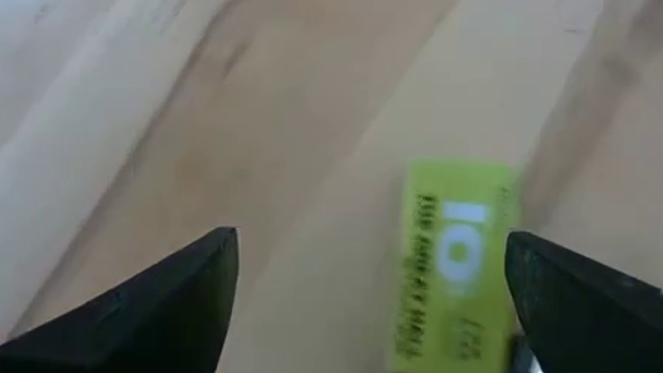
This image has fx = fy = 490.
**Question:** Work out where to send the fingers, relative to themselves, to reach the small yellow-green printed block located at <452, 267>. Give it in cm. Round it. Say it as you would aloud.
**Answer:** Right two centimetres, then down one centimetre, then forward two centimetres.

